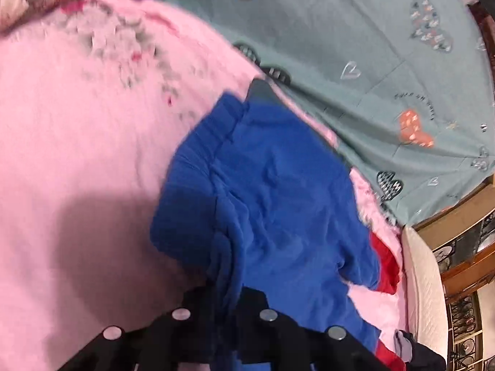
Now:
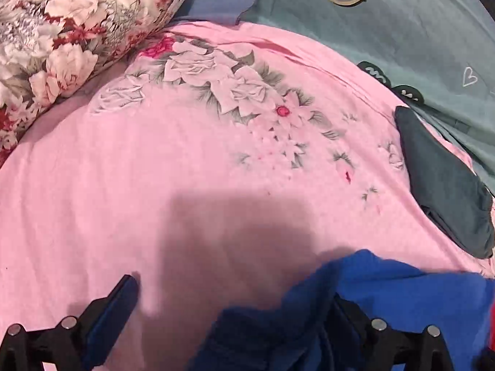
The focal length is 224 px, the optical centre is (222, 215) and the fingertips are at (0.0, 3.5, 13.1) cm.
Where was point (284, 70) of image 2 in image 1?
[156, 34]
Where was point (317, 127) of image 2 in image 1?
[159, 70]
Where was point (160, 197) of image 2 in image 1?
[28, 88]
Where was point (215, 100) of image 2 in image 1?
[91, 44]
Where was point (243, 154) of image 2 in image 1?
[91, 74]
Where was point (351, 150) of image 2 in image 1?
[183, 88]
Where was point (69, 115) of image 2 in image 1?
out of view
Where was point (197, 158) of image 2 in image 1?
[60, 72]
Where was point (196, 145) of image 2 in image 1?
[63, 65]
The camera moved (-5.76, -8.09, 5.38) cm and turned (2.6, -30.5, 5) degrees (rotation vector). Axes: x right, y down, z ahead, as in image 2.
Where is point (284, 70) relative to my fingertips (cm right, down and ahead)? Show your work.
In image 1: (156, 34)
Lens distortion: too large to triangulate
Depth ≈ 23.5 cm
Right of the camera ≈ 7.9 cm
Down from the camera ≈ -18.5 cm
From the fingertips = (right, down, depth) - fingertips = (7.9, -18.5, 23.5) - (0.0, 3.5, 13.1) = (7.9, -22.0, 10.4) cm
Between the fingers? no
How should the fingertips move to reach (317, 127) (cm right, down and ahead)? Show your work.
In image 1: (159, 70)
Lens distortion: too large to triangulate
Depth ≈ 19.3 cm
Right of the camera ≈ 9.2 cm
Down from the camera ≈ -8.6 cm
From the fingertips = (right, down, depth) - fingertips = (9.2, -8.6, 19.3) - (0.0, 3.5, 13.1) = (9.2, -12.1, 6.2) cm
Between the fingers? no
